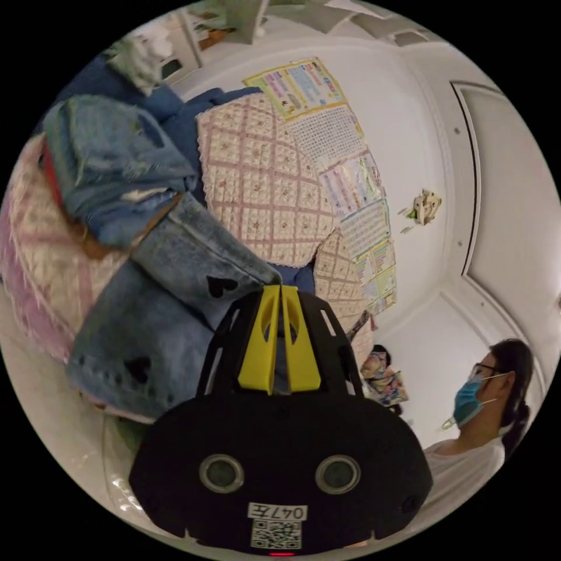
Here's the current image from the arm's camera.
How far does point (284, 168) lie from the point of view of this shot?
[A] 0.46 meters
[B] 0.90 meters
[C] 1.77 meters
B
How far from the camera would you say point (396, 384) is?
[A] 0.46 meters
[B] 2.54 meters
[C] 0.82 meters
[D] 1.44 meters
B
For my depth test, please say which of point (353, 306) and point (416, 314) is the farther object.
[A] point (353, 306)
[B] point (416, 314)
B
